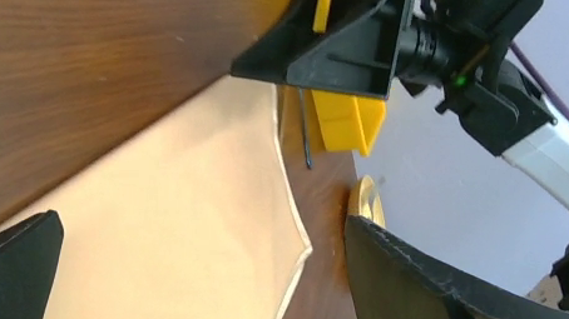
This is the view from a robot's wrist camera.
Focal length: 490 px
[request] Would the hand remain short of the cloth at pixel (187, 247) following a 50 millimeters forward move along its axis? Return a boolean.
[reply] true
[request] So is the cloth at pixel (187, 247) left of the fingers, or right of them? Answer in a sentence.
[reply] The cloth at pixel (187, 247) is positioned to the gripper's left.
